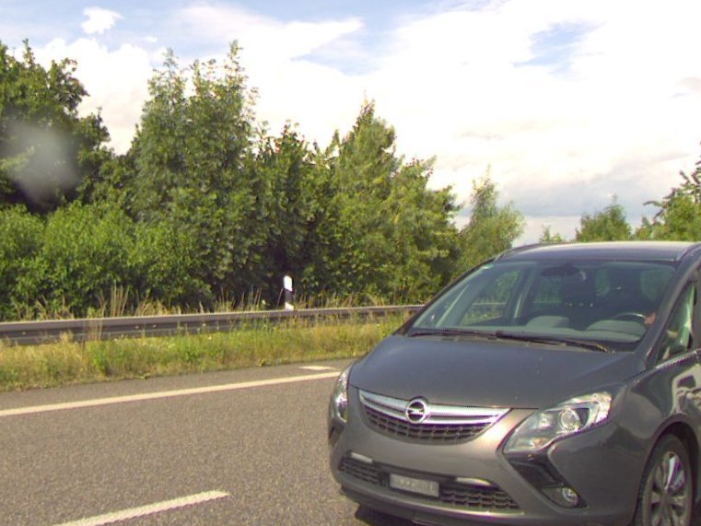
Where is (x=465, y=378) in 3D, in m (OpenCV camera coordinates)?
(0.57, 0.57, 4.97)

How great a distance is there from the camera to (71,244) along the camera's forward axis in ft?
48.8

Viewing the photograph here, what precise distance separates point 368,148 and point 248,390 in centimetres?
1893

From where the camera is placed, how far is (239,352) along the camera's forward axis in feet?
45.8

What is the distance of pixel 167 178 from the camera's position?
18547mm

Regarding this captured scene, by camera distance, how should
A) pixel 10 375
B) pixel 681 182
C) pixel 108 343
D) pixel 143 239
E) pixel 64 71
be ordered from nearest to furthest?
pixel 10 375
pixel 108 343
pixel 143 239
pixel 64 71
pixel 681 182

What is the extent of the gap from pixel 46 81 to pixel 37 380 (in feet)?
51.2

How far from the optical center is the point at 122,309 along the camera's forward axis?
1578cm

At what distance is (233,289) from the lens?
18.2 metres

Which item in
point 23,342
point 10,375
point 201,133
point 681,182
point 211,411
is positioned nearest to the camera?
point 211,411

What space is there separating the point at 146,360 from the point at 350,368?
290 inches

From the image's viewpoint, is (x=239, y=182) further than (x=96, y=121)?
No

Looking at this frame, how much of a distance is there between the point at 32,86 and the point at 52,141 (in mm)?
1661

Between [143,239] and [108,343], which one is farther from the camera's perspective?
[143,239]

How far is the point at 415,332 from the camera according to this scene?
595cm

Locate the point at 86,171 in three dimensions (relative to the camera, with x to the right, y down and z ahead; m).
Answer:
(-7.13, -2.41, 24.09)

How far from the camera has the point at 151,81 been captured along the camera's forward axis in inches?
722

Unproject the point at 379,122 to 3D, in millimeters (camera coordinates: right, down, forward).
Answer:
(796, -4207, 29258)

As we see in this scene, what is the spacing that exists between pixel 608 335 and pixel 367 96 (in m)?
25.1

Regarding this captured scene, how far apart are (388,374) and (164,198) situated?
600 inches

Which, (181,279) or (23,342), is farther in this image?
(181,279)

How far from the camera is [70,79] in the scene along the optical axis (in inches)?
962

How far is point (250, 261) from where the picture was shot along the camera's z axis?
1834cm
